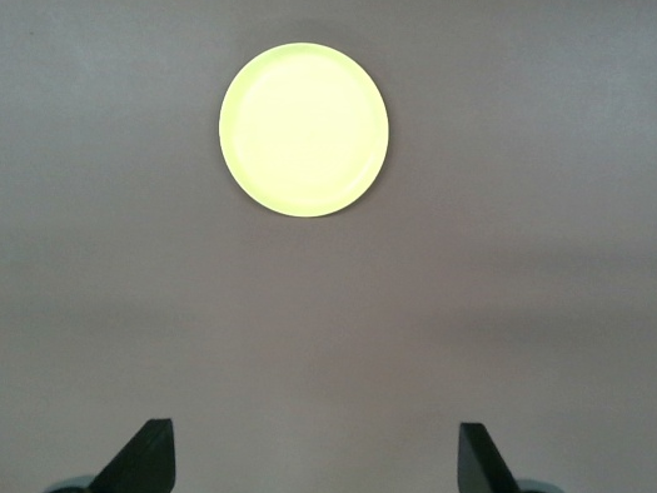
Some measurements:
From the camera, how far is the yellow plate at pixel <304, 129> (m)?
Approximately 0.550 m.
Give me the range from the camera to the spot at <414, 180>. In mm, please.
That's 557 mm.
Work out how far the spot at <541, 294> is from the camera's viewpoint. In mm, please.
Estimated at 576 mm.
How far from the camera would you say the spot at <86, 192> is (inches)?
Roughly 22.8 in from the viewpoint.
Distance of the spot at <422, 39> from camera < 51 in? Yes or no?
Yes
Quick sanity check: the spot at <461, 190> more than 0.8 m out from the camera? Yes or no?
No
